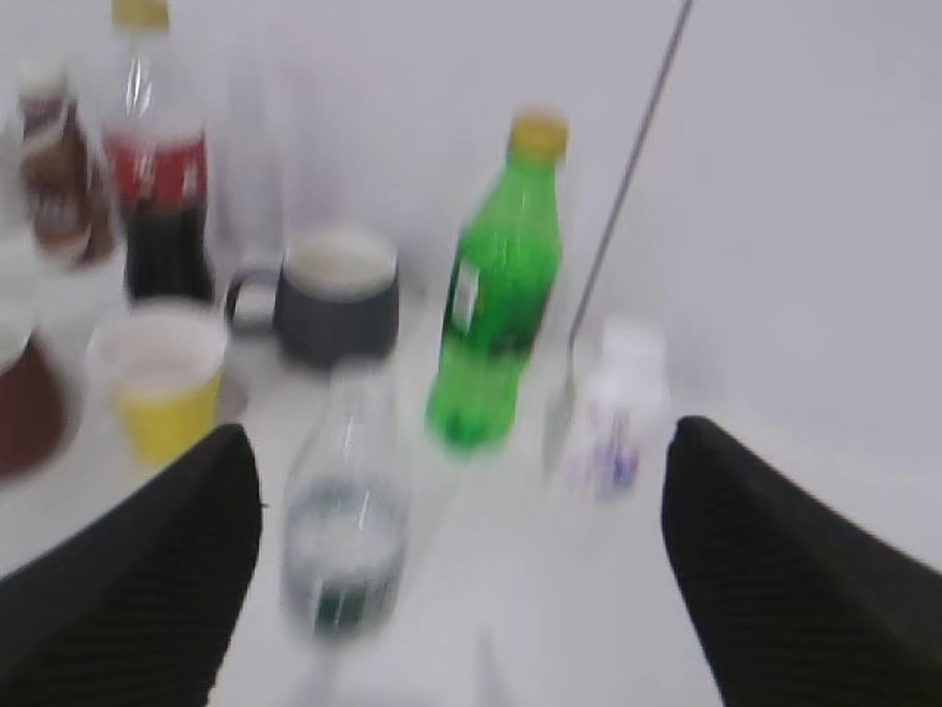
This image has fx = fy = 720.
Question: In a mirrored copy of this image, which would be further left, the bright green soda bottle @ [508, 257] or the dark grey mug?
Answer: the bright green soda bottle

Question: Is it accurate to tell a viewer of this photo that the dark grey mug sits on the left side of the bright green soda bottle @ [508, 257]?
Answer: yes

